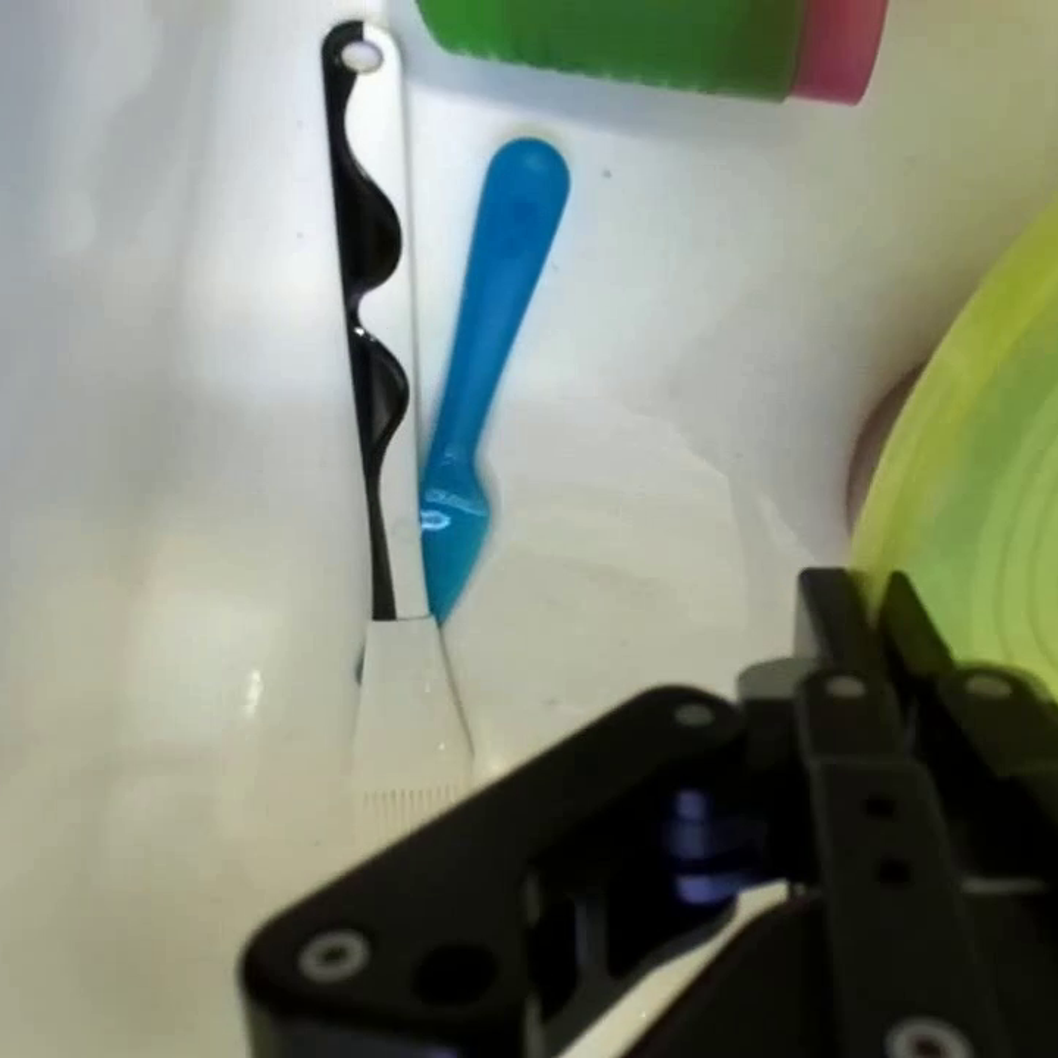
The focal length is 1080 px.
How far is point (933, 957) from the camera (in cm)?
7.7
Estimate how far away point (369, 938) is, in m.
0.087
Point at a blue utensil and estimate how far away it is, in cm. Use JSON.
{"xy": [497, 296], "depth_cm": 30.2}
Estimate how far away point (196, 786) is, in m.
0.345
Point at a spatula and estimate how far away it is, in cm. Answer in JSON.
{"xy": [382, 366], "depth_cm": 30.2}
